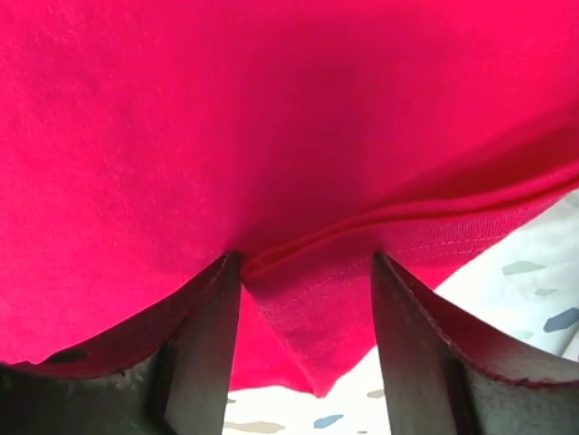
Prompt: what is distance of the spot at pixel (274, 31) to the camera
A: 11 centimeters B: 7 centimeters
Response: A: 11 centimeters

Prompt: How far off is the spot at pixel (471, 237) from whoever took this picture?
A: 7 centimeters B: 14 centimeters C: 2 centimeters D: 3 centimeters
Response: B: 14 centimeters

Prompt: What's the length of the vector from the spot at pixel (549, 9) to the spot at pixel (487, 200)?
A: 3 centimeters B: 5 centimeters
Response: B: 5 centimeters

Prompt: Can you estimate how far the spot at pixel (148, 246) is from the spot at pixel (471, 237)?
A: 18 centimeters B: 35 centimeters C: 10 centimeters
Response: C: 10 centimeters

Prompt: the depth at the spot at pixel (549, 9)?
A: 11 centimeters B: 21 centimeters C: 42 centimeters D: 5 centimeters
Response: A: 11 centimeters

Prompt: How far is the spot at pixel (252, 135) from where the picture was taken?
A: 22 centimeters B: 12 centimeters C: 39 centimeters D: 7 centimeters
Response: B: 12 centimeters

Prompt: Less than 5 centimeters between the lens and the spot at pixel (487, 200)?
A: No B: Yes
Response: A: No

